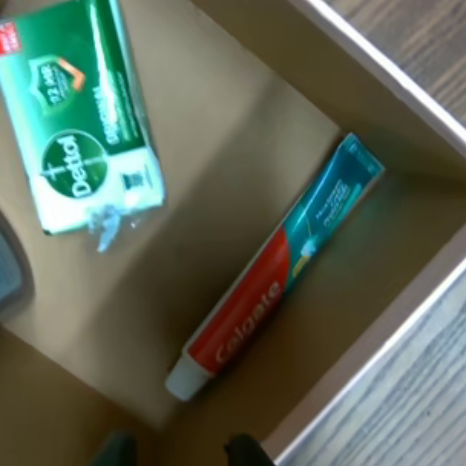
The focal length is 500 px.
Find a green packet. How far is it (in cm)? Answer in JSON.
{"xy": [59, 46], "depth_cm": 19.5}
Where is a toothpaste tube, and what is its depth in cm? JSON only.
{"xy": [353, 169], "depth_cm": 22.9}
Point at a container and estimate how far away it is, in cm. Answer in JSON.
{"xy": [267, 80], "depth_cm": 22.4}
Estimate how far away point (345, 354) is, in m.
0.161
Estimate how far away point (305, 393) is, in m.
0.166
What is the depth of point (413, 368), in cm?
26.6
